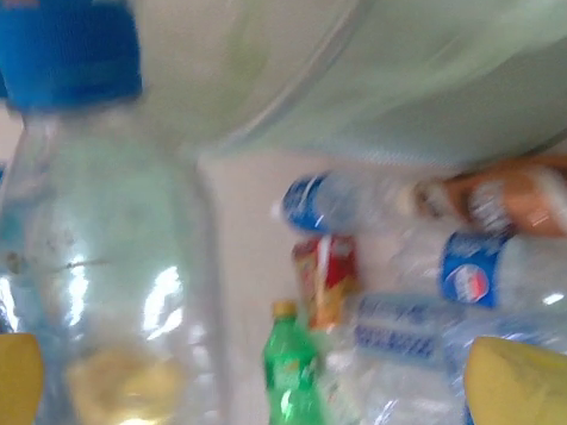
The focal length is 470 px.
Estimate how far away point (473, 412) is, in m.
0.093
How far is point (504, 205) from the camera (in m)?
0.328
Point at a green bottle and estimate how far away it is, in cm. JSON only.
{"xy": [296, 420], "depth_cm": 48.9}
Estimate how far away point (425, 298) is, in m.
0.381
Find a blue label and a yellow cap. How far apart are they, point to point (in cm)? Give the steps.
Blue label: at (471, 257), depth ≈ 34.5 cm
Yellow cap: at (286, 307), depth ≈ 52.9 cm
Offset across the image ≈ 14.7 cm
Depth offset = 52.9 − 34.5 = 18.4 cm
Distance = √(offset across the image² + depth offset²) = √(14.7² + 18.4²) = 23.6 cm
